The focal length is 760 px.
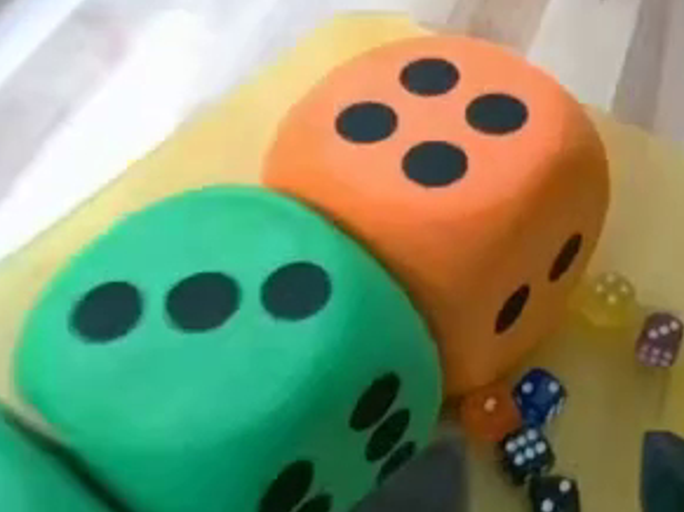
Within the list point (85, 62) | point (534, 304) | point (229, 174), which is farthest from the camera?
point (85, 62)

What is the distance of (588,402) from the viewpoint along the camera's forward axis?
236 millimetres

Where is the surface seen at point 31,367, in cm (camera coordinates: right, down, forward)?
(-6.6, 2.5, 18.0)

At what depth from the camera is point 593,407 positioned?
0.235 meters

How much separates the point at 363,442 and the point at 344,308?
1.41 inches

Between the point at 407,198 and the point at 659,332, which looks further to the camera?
the point at 659,332

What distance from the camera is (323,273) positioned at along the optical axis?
183 millimetres

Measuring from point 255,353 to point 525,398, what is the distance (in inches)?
3.84

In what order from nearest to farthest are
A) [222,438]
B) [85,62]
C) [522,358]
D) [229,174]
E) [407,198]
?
1. [222,438]
2. [407,198]
3. [522,358]
4. [229,174]
5. [85,62]

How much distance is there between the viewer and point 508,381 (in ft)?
0.795

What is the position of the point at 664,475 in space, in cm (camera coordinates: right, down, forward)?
(3.9, 2.7, 8.7)

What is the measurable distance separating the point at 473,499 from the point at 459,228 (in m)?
0.087

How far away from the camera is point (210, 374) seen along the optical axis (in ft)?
0.558

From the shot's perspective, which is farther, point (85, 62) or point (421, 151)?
point (85, 62)

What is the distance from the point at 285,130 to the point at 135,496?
0.348ft

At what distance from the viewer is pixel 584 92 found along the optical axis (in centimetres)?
32.9

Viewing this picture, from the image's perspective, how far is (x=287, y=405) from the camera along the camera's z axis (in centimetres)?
16.5

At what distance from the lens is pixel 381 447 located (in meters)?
0.197

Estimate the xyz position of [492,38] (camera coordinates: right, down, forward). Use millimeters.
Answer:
(71, -101, 359)

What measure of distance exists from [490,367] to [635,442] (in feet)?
0.179

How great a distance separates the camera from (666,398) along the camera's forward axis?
0.233 meters

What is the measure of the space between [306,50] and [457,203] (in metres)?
0.198

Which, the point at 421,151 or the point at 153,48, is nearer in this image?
the point at 421,151
